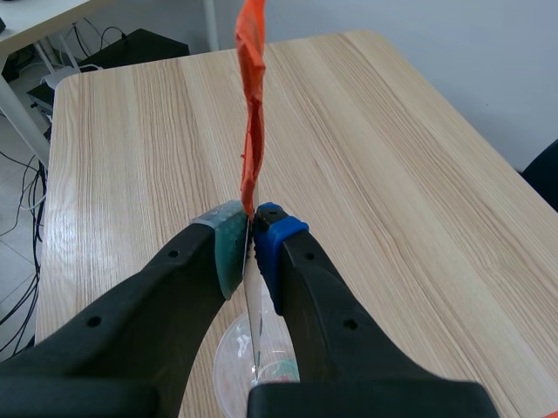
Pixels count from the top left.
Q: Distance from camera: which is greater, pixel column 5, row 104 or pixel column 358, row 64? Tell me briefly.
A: Pixel column 5, row 104 is deeper.
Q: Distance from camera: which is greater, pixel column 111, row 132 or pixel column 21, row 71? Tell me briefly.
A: Pixel column 21, row 71 is deeper.
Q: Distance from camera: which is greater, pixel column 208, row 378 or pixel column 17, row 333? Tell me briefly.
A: Pixel column 17, row 333 is deeper.
